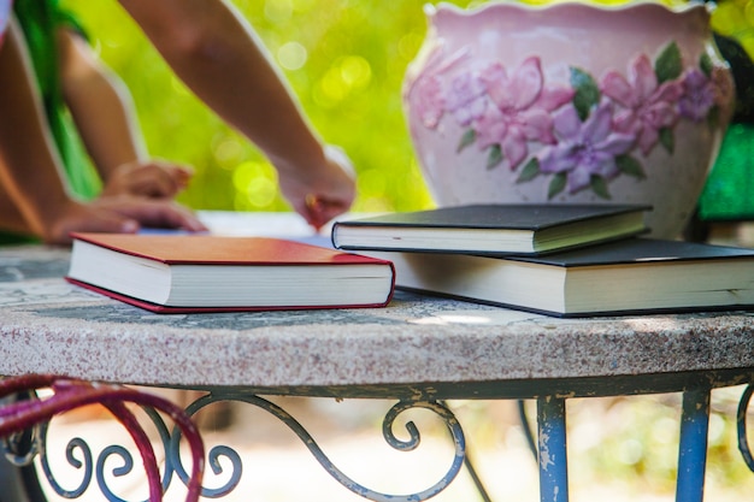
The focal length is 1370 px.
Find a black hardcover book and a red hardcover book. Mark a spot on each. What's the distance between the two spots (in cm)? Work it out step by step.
Black hardcover book: pixel (492, 229), depth ≈ 85.2 cm
Red hardcover book: pixel (225, 272), depth ≈ 83.0 cm
Offset in the image plane ≈ 16.5 cm
Depth offset = 85.2 - 83.0 = 2.2 cm
Distance = √(offset in the image plane² + depth offset²) = √(16.5² + 2.2²) = 16.6 cm
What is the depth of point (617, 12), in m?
1.06
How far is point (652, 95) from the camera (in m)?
1.05
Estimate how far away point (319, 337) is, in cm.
77.2
